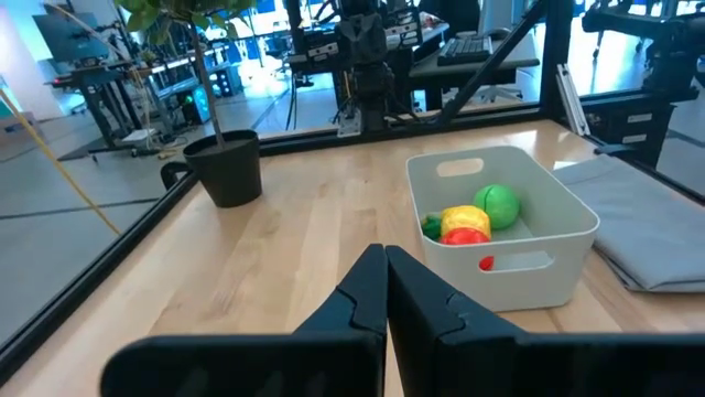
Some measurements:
Operator: For a grab at the centre of this view, which way should the robot correct to get the green ball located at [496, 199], left or right? Answer in JSON.
Robot: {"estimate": "right"}
Operator: If the image were rotated by two quarter turns, would the black plant pot located at [226, 167] sit on the right or left? Answer in JSON.
Robot: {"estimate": "right"}
Operator: Suppose the picture is rotated 270 degrees counterclockwise. Is the black plant pot located at [226, 167] then in the top or bottom half? Answer in JSON.
Robot: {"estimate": "top"}
